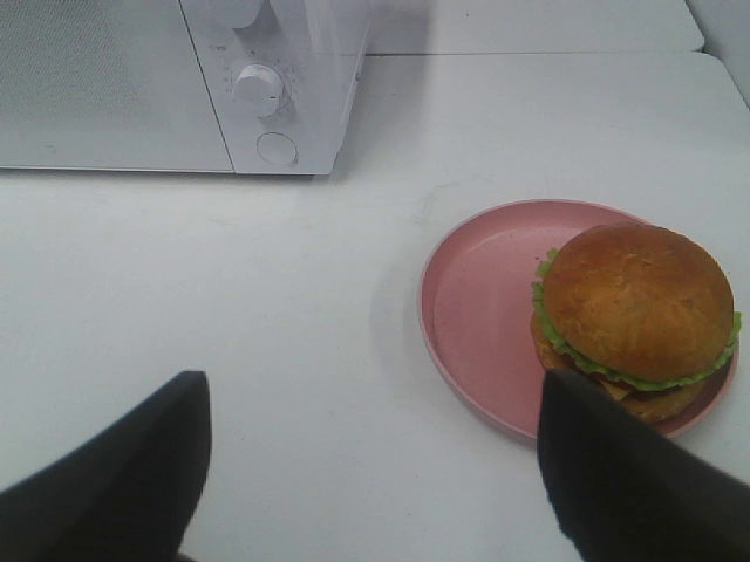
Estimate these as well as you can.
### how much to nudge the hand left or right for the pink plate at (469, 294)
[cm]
Close to 7.8cm to the right.

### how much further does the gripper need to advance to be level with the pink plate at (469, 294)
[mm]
About 304mm, forward only.

